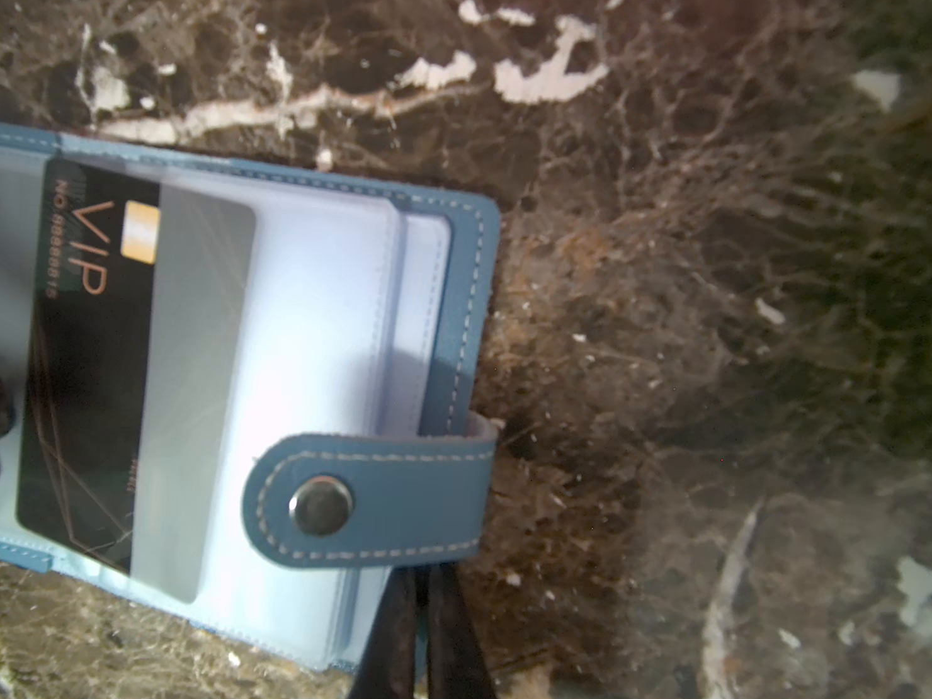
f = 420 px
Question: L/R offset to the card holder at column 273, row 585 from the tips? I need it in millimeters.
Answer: Looks like 31 millimeters left.

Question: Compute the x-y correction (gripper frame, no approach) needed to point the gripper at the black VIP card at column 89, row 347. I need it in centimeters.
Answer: The alignment correction needed for the black VIP card at column 89, row 347 in the gripper's own frame is 7.4 centimeters left and 4.4 centimeters up.

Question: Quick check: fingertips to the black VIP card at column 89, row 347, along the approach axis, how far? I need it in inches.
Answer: Looks like 1.0 inches.

